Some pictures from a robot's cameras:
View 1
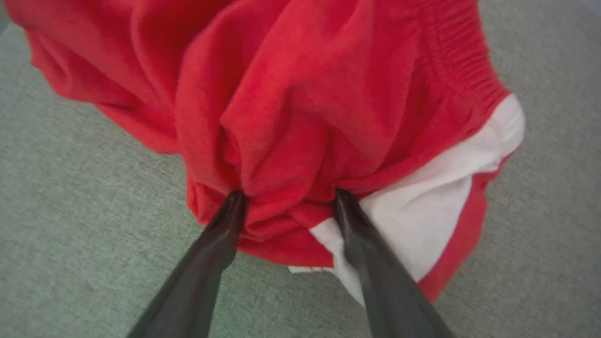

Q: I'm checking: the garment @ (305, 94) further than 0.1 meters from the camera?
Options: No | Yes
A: No
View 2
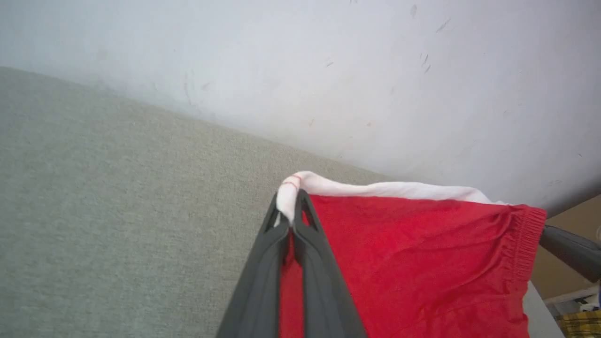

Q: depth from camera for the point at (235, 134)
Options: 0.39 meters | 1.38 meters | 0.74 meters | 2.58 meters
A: 0.39 meters
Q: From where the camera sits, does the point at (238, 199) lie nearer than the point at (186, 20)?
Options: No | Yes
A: Yes
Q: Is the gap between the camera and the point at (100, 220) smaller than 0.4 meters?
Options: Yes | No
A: Yes
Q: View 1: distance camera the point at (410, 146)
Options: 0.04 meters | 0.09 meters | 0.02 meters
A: 0.09 meters
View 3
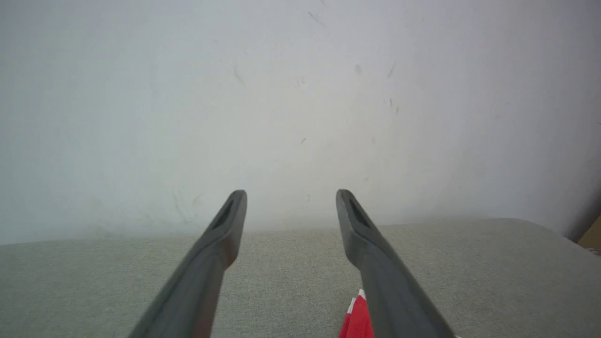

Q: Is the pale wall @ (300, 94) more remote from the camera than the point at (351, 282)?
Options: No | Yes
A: Yes
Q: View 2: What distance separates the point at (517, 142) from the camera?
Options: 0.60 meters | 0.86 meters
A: 0.60 meters
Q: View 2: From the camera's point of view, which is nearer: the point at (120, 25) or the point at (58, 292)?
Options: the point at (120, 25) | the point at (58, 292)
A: the point at (58, 292)
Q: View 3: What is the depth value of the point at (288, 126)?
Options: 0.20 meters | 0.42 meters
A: 0.42 meters
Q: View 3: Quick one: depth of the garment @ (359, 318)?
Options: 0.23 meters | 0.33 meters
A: 0.23 meters
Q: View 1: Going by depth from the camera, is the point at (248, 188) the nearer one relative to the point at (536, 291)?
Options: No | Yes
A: Yes
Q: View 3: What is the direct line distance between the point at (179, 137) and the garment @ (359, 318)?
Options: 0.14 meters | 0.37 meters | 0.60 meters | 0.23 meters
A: 0.37 meters
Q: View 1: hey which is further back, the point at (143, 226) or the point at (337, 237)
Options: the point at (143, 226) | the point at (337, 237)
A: the point at (143, 226)
